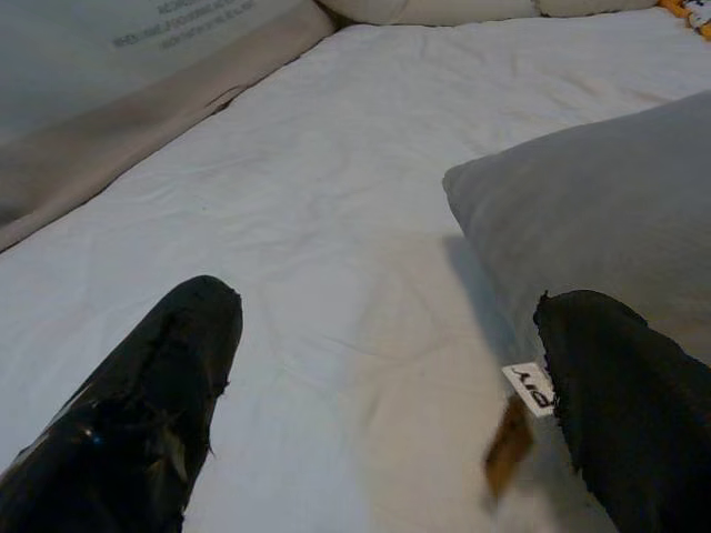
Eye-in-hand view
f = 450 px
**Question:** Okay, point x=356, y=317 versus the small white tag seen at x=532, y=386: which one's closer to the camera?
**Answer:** small white tag seen at x=532, y=386

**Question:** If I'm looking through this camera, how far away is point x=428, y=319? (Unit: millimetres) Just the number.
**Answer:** 313

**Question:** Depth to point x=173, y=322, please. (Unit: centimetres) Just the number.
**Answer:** 7.8

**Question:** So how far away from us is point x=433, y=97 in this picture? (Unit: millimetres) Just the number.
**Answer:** 640

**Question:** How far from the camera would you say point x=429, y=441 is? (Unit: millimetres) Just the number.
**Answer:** 246

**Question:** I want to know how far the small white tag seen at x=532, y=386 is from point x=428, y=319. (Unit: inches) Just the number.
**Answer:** 5.1

